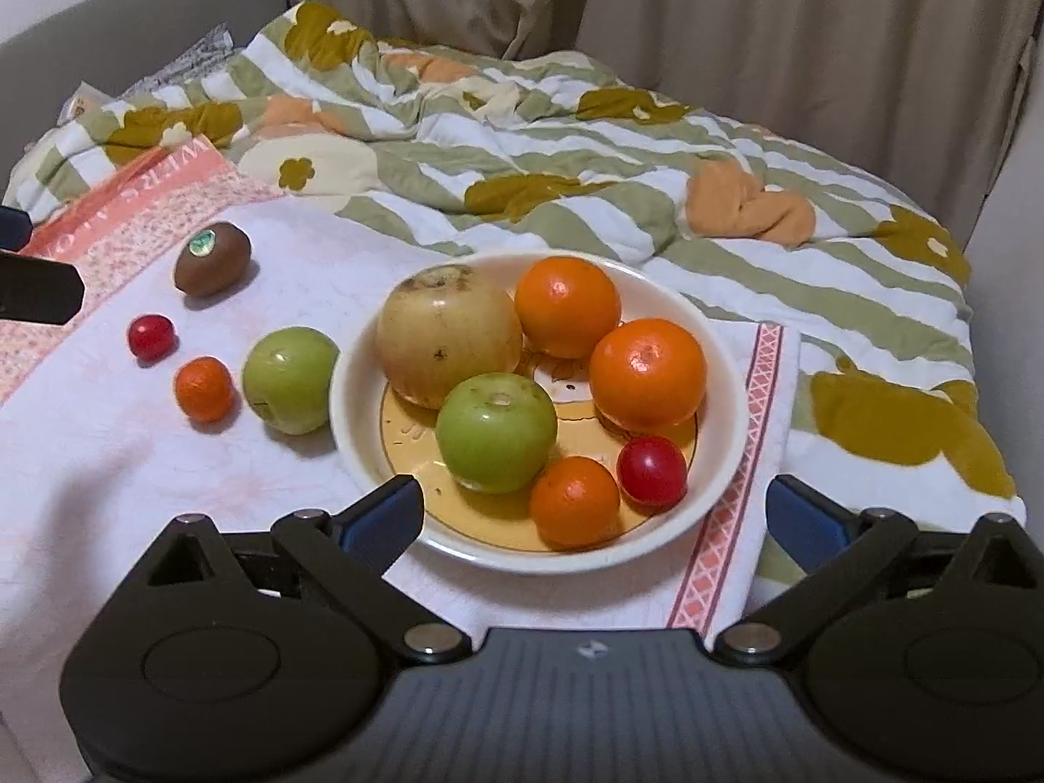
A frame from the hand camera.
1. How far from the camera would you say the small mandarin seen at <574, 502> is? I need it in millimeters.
207 millimeters.
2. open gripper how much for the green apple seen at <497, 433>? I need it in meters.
0.052 meters.
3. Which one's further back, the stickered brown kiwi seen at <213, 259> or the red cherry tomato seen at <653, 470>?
The stickered brown kiwi.
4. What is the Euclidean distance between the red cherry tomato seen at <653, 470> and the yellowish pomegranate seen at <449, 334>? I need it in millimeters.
107 millimeters.
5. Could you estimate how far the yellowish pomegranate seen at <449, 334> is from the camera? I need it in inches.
9.2 inches.
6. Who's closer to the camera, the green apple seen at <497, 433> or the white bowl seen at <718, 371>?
The green apple.
